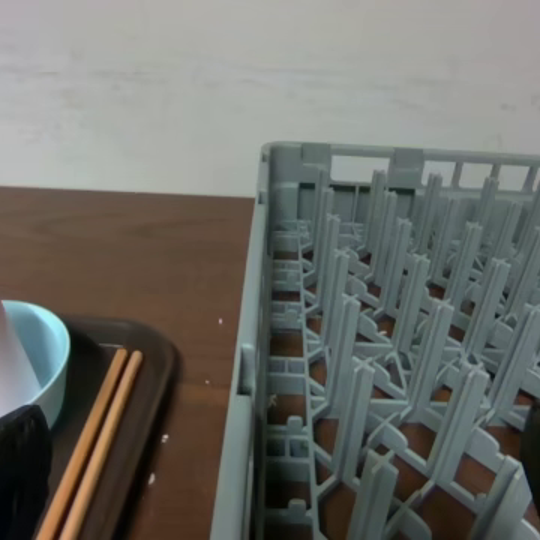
[request] Which direction, right or left, would you tug the black tray at (101, 335) to get it nearer the middle of the image? Format: JSON
[reply] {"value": "right"}
[request] Should a person facing the camera turn right to look at the black tray at (101, 335)? Format: JSON
[reply] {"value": "yes"}
